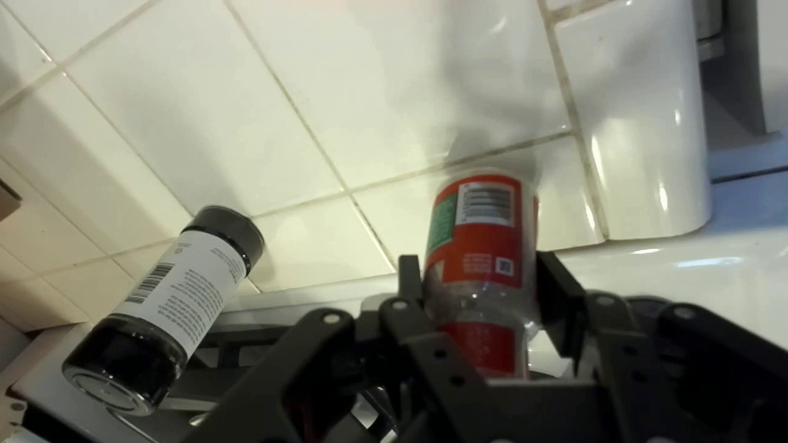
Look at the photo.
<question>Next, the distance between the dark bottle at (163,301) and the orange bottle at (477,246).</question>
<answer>159 mm</answer>
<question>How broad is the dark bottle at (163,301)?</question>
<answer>41 mm</answer>
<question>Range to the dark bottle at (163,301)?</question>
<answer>218 mm</answer>
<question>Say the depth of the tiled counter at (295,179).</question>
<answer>238 mm</answer>
